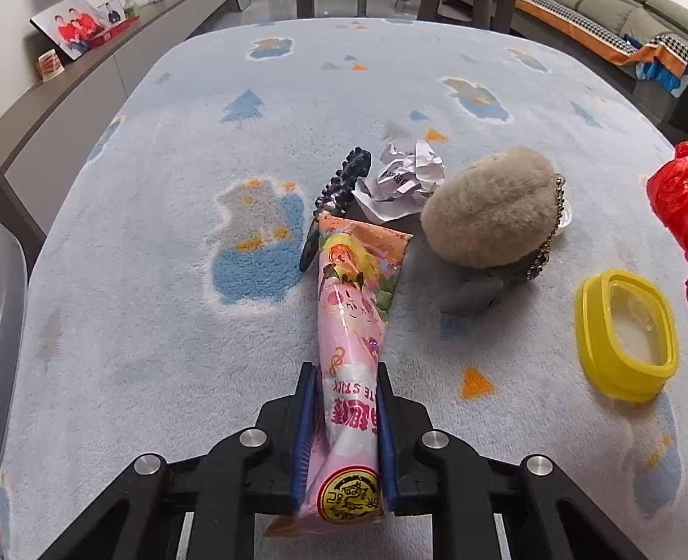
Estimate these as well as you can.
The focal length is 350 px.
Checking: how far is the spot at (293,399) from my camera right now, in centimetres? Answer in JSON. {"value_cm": 9.6}
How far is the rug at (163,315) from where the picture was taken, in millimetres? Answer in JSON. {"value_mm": 143}
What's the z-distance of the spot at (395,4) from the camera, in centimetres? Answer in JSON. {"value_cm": 218.7}
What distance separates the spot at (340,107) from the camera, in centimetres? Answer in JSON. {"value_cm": 24.4}
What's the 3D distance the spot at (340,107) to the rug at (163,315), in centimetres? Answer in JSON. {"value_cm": 19.8}
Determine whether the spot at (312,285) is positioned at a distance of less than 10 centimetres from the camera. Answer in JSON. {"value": false}
